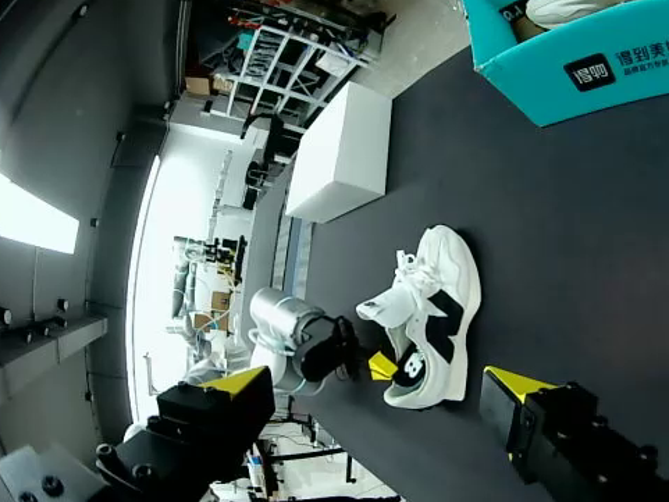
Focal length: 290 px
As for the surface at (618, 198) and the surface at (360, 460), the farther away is the surface at (360, 460).
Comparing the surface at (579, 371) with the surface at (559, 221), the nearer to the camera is the surface at (579, 371).
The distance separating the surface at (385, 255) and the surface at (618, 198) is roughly 49 cm.
